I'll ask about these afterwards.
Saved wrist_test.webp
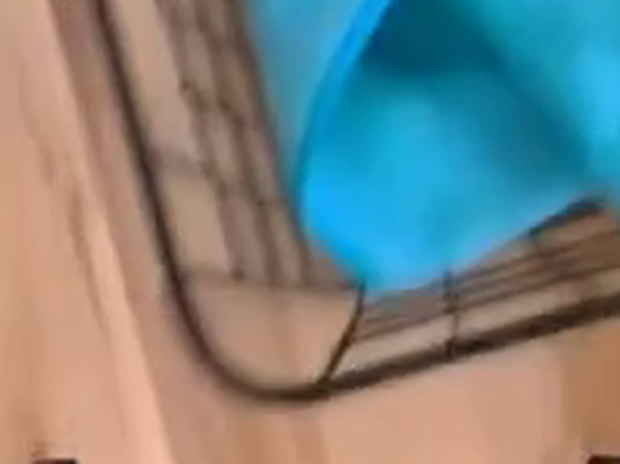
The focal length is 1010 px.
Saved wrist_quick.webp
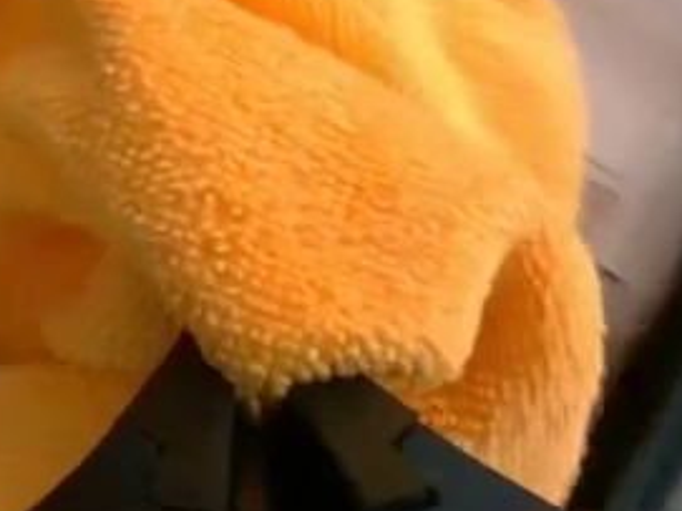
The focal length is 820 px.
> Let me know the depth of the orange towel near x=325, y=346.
Roughly 8.7 cm.
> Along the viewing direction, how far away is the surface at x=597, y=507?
Roughly 25.3 cm.
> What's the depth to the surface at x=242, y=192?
Roughly 9.1 cm.
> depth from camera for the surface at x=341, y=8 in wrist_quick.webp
Roughly 11.4 cm.
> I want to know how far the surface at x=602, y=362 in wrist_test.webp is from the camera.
Roughly 32.6 cm.
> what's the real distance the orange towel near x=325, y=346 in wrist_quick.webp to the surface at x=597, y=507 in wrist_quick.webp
Roughly 19.1 cm.
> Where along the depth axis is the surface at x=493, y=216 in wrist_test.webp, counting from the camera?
Roughly 31.8 cm.
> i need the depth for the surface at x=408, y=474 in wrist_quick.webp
Roughly 6.8 cm.
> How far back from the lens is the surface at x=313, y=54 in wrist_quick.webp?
Roughly 10.6 cm.
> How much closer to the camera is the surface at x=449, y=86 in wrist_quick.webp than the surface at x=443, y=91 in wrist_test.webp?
20.2 cm.
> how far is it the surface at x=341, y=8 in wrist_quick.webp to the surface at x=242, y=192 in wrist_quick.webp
Roughly 3.7 cm.
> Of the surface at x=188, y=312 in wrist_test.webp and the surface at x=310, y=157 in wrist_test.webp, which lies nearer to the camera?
The surface at x=310, y=157 in wrist_test.webp.
